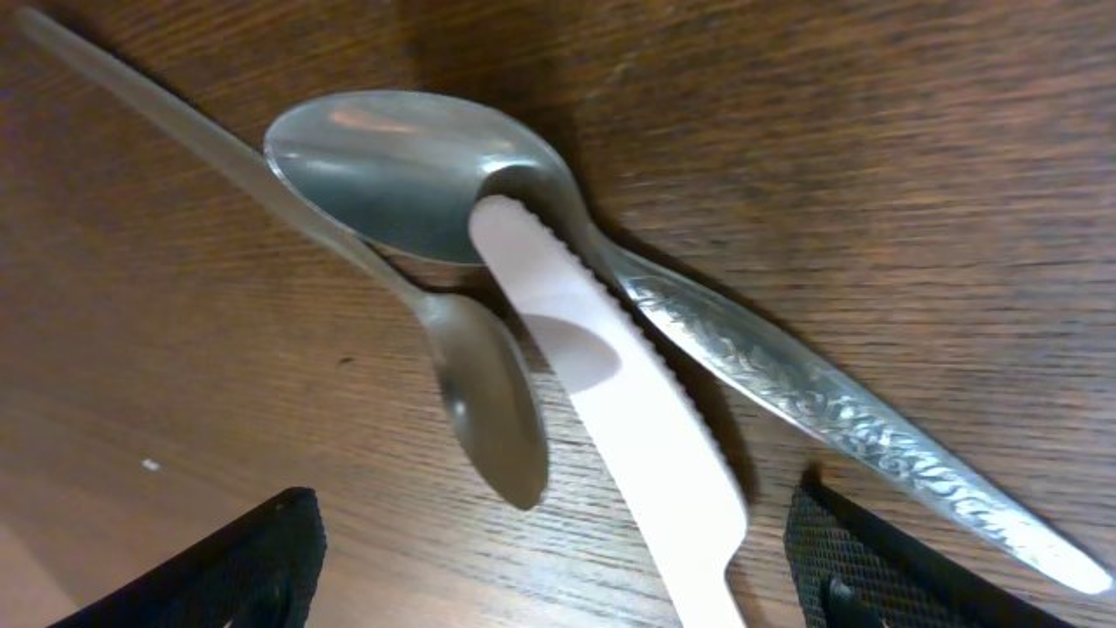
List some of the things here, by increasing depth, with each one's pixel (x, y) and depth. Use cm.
1. metal spoon: [405, 171]; 8.4 cm
2. white plastic knife: [682, 496]; 9.9 cm

